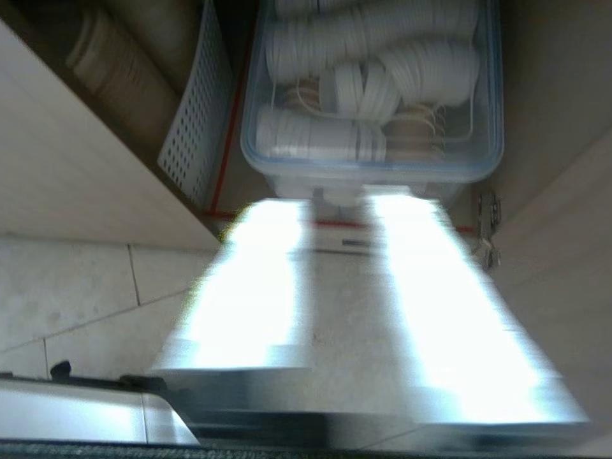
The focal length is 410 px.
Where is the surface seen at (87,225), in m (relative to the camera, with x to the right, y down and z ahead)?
(-0.359, -0.006, 0.665)

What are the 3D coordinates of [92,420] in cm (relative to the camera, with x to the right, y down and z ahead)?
(-24.1, 21.5, 45.5)

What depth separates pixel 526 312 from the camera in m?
0.46

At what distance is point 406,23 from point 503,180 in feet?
0.80

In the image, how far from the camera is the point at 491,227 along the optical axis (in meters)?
0.56

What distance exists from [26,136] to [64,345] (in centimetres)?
51.0

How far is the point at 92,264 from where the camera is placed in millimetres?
797

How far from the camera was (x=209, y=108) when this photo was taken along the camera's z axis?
0.66 metres

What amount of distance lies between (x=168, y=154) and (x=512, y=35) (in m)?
0.46

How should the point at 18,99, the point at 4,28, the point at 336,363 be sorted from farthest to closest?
the point at 336,363
the point at 18,99
the point at 4,28

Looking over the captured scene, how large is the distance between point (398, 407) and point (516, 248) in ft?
1.10

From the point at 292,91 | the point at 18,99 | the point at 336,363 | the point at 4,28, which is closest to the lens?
the point at 4,28

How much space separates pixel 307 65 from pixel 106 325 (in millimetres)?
582

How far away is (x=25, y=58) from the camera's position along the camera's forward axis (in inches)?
10.86

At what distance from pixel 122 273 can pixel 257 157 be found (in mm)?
447

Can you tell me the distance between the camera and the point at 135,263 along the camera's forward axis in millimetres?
789

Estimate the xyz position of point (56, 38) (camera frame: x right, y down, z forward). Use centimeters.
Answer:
(-27.2, -20.8, 44.2)

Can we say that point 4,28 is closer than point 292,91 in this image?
Yes

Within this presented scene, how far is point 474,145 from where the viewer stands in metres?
0.47

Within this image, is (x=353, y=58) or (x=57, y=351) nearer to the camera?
(x=353, y=58)

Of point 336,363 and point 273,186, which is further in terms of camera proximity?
point 336,363

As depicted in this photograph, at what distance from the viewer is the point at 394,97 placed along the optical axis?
0.52 m

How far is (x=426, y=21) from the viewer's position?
541 millimetres
